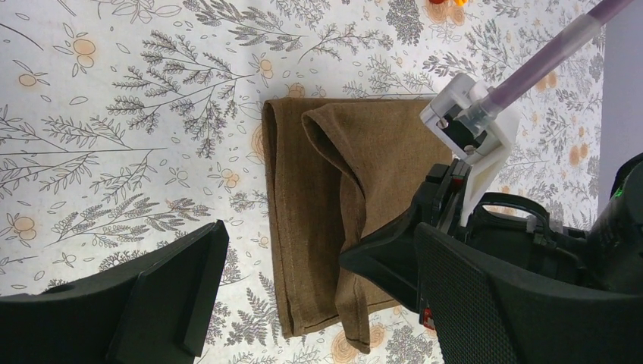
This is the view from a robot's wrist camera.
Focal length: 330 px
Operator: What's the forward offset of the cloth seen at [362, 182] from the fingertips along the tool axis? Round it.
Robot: ~9 cm
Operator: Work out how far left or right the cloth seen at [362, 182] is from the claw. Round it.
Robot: right: 3 cm
